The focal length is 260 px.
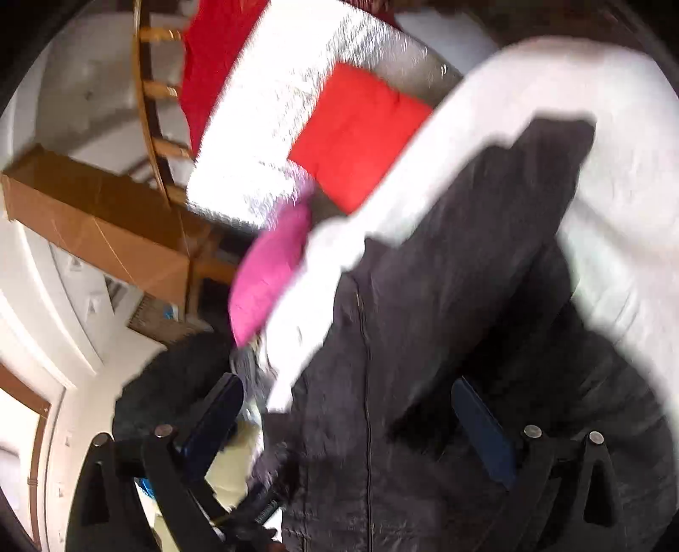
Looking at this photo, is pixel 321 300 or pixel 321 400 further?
pixel 321 300

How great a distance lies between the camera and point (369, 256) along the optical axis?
38.9 centimetres

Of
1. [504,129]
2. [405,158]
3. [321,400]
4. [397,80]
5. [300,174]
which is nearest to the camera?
[504,129]

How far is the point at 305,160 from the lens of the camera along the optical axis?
0.769 meters

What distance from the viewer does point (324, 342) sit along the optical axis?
444mm

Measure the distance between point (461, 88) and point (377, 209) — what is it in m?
0.334

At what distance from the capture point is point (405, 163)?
47.9cm

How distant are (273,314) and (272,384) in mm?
241

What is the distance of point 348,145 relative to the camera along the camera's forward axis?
0.635m

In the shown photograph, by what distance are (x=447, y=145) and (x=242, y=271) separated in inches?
26.26

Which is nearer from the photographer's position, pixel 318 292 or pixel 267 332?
pixel 318 292

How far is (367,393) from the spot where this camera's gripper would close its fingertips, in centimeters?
16.8

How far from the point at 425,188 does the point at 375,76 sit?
501 mm

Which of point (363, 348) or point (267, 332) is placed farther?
point (267, 332)

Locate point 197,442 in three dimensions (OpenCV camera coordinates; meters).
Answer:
(-0.050, 0.049, 0.069)

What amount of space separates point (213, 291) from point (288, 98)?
828 mm

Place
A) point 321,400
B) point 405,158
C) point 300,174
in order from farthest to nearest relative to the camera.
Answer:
point 300,174 → point 405,158 → point 321,400

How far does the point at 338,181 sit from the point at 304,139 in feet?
0.725

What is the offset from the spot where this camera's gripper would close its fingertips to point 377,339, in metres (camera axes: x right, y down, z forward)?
(0.040, 0.013, 0.174)

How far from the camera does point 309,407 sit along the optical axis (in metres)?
0.414

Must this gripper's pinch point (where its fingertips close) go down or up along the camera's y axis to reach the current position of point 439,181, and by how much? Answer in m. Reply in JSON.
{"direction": "up", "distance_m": 0.196}

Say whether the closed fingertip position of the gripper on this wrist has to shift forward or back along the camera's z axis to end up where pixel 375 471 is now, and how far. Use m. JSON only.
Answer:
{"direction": "forward", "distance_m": 0.080}

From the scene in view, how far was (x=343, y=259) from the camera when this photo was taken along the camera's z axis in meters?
0.574

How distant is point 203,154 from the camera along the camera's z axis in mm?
786

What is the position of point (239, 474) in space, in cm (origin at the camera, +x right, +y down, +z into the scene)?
(-34.2, 58.4, 66.4)

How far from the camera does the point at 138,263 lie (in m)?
0.935

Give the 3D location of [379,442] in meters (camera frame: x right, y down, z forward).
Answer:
(0.036, 0.142, 0.226)
